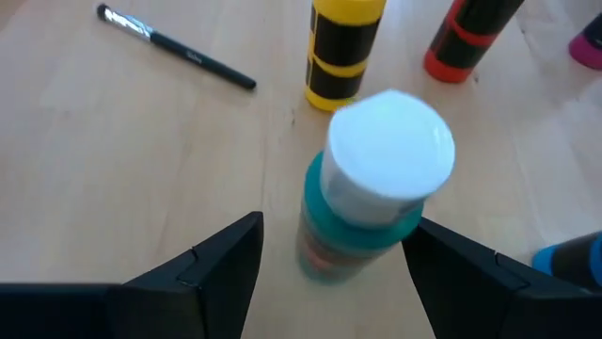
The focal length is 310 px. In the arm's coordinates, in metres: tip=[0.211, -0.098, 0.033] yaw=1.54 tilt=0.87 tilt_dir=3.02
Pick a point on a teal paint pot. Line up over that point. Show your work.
Teal paint pot: at (362, 221)
Going straight down, the gripper lands at: (331, 225)
Gap right in the image ≈ -0.002 m
Gap up in the image ≈ -0.014 m
Image right, in the arm's axes = (cos(yaw), sin(yaw)) = (cos(1.54), sin(1.54)) = (0.031, 1.000)
Image up, in the arm's axes = (-sin(yaw), cos(yaw)) = (-1.000, 0.031)
Move = gap right * image right + gap up * image up = -0.002 * (0.031, 1.000) + (-0.014) * (-1.000, 0.031) = (0.014, -0.002) m
Goal = tip + move = (0.211, -0.098) + (0.014, -0.002) = (0.225, -0.100) m
Distance to move = sqrt(0.014^2 + (-0.002)^2) = 0.014 m
Lined up before the move (within 0.02 m)? 0.014 < 0.02, so yes
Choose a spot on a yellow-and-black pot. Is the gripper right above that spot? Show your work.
Yellow-and-black pot: at (340, 52)
Going straight down, the gripper lands at: (331, 225)
Gap right in the image ≈ 0.007 m
Gap up in the image ≈ 0.087 m
Image right, in the arm's axes = (cos(yaw), sin(yaw)) = (cos(1.54), sin(1.54)) = (0.031, 1.000)
Image up, in the arm's axes = (-sin(yaw), cos(yaw)) = (-1.000, 0.031)
Move = gap right * image right + gap up * image up = 0.007 * (0.031, 1.000) + 0.087 * (-1.000, 0.031) = (-0.087, 0.010) m
Goal = tip + move = (0.211, -0.098) + (-0.087, 0.010) = (0.124, -0.088) m
Distance to move = sqrt((-0.087)^2 + 0.010^2) = 0.088 m
Lined up (within 0.02 m)? 0.088 >= 0.02, so no
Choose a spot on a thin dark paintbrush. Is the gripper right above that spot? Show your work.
Thin dark paintbrush: at (177, 46)
Going straight down, the gripper lands at: (331, 225)
Gap right in the image ≈ -0.090 m
Gap up in the image ≈ 0.134 m
Image right, in the arm's axes = (cos(yaw), sin(yaw)) = (cos(1.54), sin(1.54)) = (0.031, 1.000)
Image up, in the arm's axes = (-sin(yaw), cos(yaw)) = (-1.000, 0.031)
Move = gap right * image right + gap up * image up = -0.090 * (0.031, 1.000) + 0.134 * (-1.000, 0.031) = (-0.137, -0.086) m
Goal = tip + move = (0.211, -0.098) + (-0.137, -0.086) = (0.074, -0.184) m
Distance to move = sqrt((-0.137)^2 + (-0.086)^2) = 0.162 m
Lined up (within 0.02 m)? 0.162 >= 0.02, so no
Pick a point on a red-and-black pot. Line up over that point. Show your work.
Red-and-black pot: at (467, 42)
Going straight down, the gripper lands at: (331, 225)
Gap right in the image ≈ 0.088 m
Gap up in the image ≈ 0.119 m
Image right, in the arm's axes = (cos(yaw), sin(yaw)) = (cos(1.54), sin(1.54)) = (0.031, 1.000)
Image up, in the arm's axes = (-sin(yaw), cos(yaw)) = (-1.000, 0.031)
Move = gap right * image right + gap up * image up = 0.088 * (0.031, 1.000) + 0.119 * (-1.000, 0.031) = (-0.116, 0.092) m
Goal = tip + move = (0.211, -0.098) + (-0.116, 0.092) = (0.095, -0.006) m
Distance to move = sqrt((-0.116)^2 + 0.092^2) = 0.148 m
Lined up before the move (within 0.02 m)? 0.148 >= 0.02, so no
